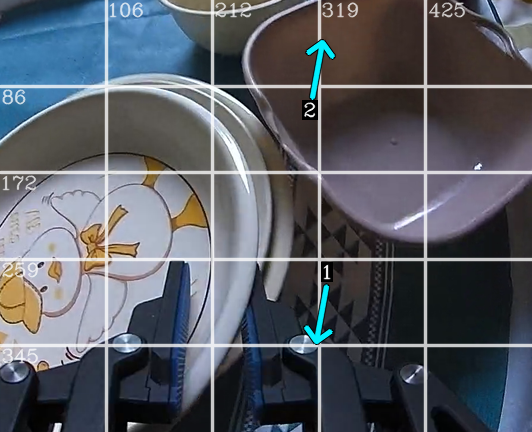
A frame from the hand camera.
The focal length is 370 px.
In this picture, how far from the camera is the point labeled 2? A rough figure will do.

188 mm

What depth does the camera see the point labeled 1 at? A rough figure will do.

82 mm

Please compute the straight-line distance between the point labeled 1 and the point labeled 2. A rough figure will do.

167 mm

